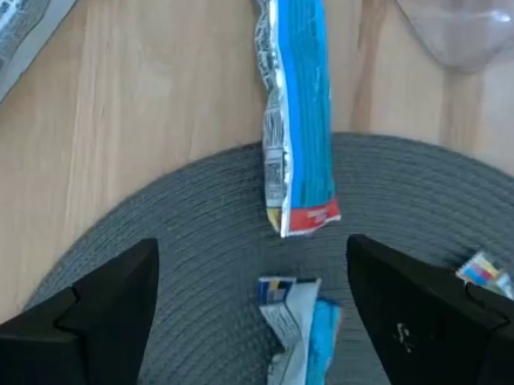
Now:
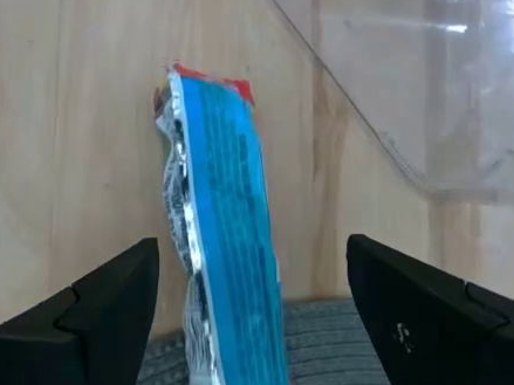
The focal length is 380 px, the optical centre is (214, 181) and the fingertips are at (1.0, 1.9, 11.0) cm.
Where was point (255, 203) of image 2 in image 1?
[319, 44]
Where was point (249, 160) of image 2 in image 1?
[316, 17]
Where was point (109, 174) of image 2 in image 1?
[216, 29]
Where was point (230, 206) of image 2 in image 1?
[301, 44]
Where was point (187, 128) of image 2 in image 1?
out of view
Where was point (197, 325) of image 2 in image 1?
[275, 116]
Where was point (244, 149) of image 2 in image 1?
[313, 10]
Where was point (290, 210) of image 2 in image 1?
[340, 68]
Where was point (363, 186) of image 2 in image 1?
[395, 56]
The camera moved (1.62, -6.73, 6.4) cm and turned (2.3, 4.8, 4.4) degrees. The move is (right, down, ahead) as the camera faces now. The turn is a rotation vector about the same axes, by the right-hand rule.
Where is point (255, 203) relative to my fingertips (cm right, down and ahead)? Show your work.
In image 1: (319, 44)
Lens distortion: small
Without the rotation = (319, 44) rotated by (-2.3, -4.8, -4.4) degrees = (274, 57)
Shift in y = 57 - 203 = -146 px
Pixels from centre = 57 - 181 = -124 px
Depth = (focal length * move down - pixels from centre * move ahead) / shift = (380 * (-6.73) - (-124) * 6.4) / (-146) = (-2557.4 - (-793.6)) / (-146) = -1763.8 / (-146) = 12.1 cm
Right of the camera = (x - centre x) * depth / focal length = (255 - 214) * 12.1 / 380 = 1.3 cm
Down from the camera = (y - centre y) * depth / focal length = (203 - 181) * 12.1 / 380 = 0.7 cm
Offset = (right, down, depth) - fingertips = (1.3, 0.7, 12.1) - (1.0, 1.9, 11.0) = (0.3, -1.2, 1.1) cm
If I closed now, would that point be between the fingertips? maybe
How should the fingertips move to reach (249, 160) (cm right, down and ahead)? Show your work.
In image 1: (316, 17)
Lens distortion: small
Without the rotation = (316, 17) rotated by (-2.3, -4.8, -4.4) degrees = (269, 32)
Shift in y = 32 - 160 = -128 px
Pixels from centre = 32 - 181 = -149 px
Depth = (focal length * move down - pixels from centre * move ahead) / shift = (380 * (-6.73) - (-149) * 6.4) / (-128) = (-2557.4 - (-953.6)) / (-128) = -1603.8 / (-128) = 12.5 cm
Right of the camera = (x - centre x) * depth / focal length = (249 - 214) * 12.5 / 380 = 1.2 cm
Down from the camera = (y - centre y) * depth / focal length = (160 - 181) * 12.5 / 380 = -0.7 cm
Offset = (right, down, depth) - fingertips = (1.2, -0.7, 12.5) - (1.0, 1.9, 11.0) = (0.2, -2.6, 1.5) cm
If I closed now, would that point be between the fingertips? no
